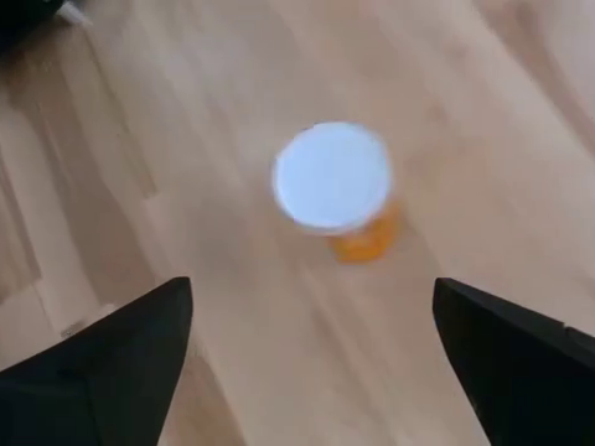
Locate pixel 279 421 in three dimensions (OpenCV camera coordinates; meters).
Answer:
(-0.010, 0.104, 0.209)

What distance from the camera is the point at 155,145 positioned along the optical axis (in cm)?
25.4

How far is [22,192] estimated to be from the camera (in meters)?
0.274

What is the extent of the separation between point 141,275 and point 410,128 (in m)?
0.178

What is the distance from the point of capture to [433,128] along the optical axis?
0.216 meters

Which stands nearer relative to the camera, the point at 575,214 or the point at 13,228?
the point at 575,214

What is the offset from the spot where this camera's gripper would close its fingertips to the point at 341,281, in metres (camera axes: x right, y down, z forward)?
(0.018, 0.012, 0.104)

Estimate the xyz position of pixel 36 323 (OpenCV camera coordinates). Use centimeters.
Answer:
(-17.2, 6.7, 25.4)

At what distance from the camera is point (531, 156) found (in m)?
0.203

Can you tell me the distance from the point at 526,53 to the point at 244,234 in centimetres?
17.7

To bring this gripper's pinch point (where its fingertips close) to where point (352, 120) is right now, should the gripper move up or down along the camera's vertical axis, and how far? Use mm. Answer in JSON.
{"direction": "up", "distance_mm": 76}

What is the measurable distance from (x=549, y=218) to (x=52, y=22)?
0.352 meters

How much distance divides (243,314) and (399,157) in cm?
12.0

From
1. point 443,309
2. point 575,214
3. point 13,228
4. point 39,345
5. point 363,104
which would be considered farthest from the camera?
point 13,228

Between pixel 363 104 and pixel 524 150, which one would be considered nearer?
pixel 524 150

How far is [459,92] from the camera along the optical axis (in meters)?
0.217

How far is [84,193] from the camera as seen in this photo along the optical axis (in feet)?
0.857

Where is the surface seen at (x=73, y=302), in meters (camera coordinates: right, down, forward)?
(-0.144, 0.051, 0.250)

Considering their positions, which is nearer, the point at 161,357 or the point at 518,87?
the point at 161,357

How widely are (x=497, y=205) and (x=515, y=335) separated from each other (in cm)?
14.2

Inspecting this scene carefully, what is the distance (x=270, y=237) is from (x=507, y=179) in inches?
4.93

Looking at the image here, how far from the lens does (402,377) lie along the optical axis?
19.9cm

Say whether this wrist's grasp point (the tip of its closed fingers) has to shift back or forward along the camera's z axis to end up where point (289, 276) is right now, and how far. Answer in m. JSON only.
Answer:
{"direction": "forward", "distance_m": 0.111}

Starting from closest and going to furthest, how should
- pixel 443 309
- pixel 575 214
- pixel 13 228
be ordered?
pixel 443 309 → pixel 575 214 → pixel 13 228

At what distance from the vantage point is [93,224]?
256 mm

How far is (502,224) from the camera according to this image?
0.658 ft

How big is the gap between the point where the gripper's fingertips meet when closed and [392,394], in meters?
0.118
